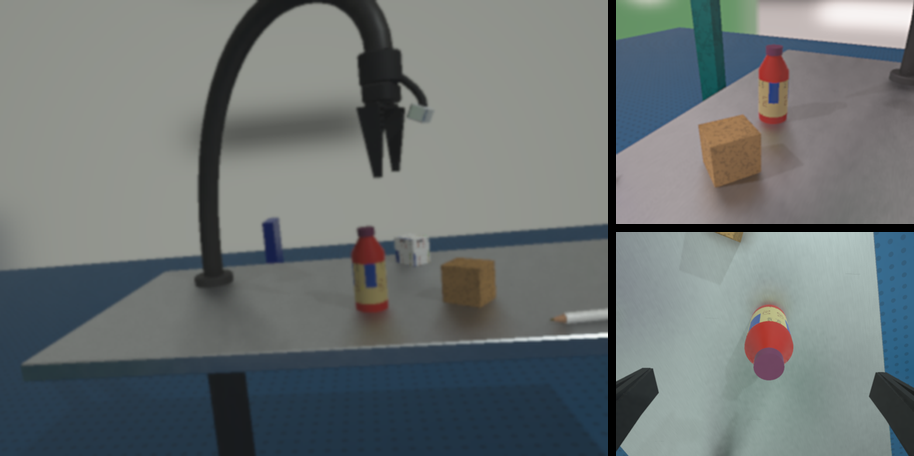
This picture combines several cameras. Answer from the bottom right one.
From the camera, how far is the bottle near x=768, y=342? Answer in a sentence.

The depth of the bottle near x=768, y=342 is 20.4cm.

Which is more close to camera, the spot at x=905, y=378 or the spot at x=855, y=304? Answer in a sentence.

Of the spot at x=905, y=378 and the spot at x=855, y=304, the shallower in depth is the spot at x=855, y=304.

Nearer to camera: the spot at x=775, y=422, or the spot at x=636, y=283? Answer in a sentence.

Checking the spot at x=775, y=422 against the spot at x=636, y=283, the one with less depth is the spot at x=636, y=283.

